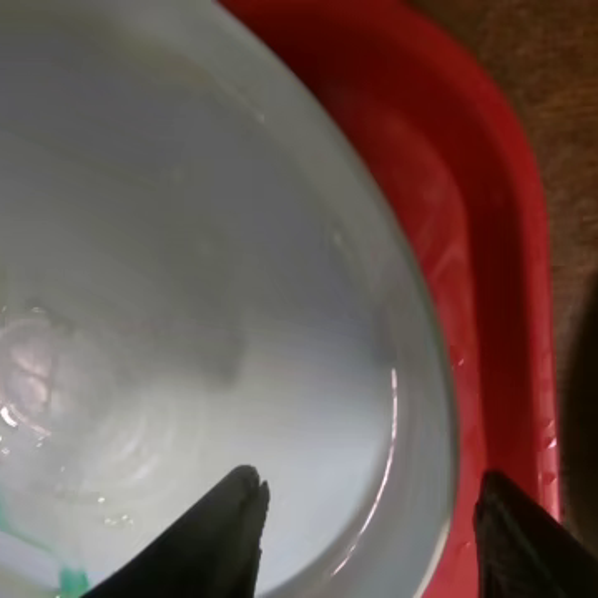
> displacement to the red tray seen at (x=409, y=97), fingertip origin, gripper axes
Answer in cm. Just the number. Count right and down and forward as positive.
+1, -6, +4
